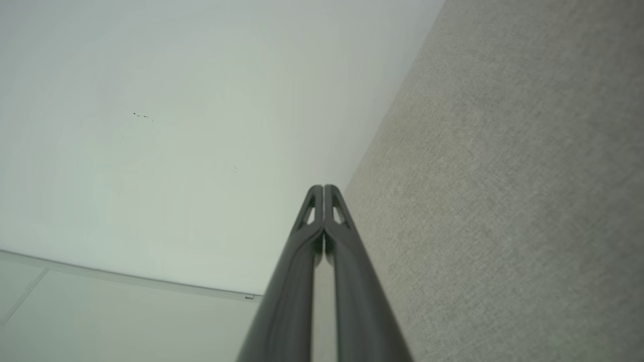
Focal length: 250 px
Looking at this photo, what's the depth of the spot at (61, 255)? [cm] About 82 cm.
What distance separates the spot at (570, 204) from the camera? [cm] About 12 cm.
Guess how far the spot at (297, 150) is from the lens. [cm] About 66 cm.
